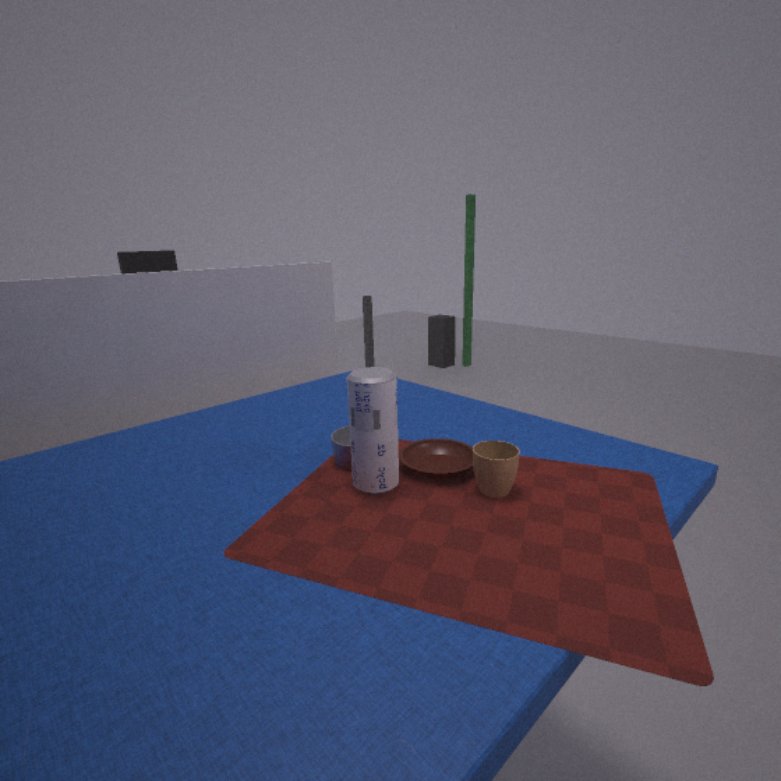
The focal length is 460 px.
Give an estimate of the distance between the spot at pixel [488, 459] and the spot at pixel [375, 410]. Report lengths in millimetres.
127 mm
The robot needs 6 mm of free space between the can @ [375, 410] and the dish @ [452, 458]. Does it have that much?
Yes
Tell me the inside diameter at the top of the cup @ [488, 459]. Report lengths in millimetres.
47 mm
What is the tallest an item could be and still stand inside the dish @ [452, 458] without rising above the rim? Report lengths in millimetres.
14 mm
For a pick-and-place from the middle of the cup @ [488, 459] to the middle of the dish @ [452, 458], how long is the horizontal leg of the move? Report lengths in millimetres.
81 mm
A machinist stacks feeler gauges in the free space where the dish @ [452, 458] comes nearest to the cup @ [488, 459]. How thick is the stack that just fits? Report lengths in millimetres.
11 mm
